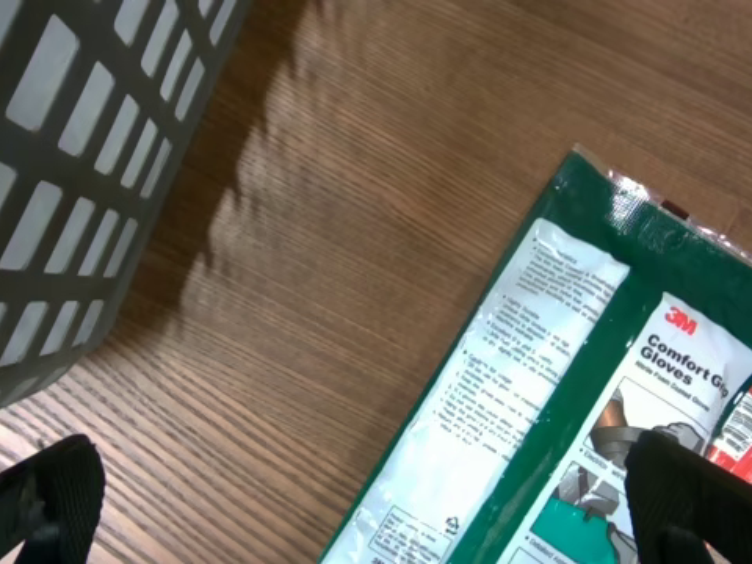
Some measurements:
In the pointing direction, the distance still to close between the jaws and the red snack packet near 744,448 is 4.6 inches.
The red snack packet near 744,448 is positioned to the gripper's right.
